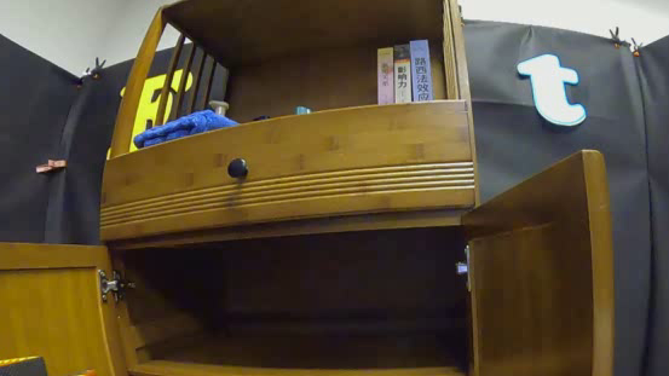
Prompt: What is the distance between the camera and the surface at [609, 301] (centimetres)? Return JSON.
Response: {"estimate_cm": 12.7}

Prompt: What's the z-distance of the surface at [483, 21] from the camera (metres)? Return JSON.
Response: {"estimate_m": 1.113}

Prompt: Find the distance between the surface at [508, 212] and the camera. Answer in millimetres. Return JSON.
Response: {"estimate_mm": 251}

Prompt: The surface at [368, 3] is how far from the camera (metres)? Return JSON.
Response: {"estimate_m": 0.741}

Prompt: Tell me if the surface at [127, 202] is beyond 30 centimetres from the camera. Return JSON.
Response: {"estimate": true}

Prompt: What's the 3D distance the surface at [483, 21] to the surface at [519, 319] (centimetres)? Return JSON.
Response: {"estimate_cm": 120.0}

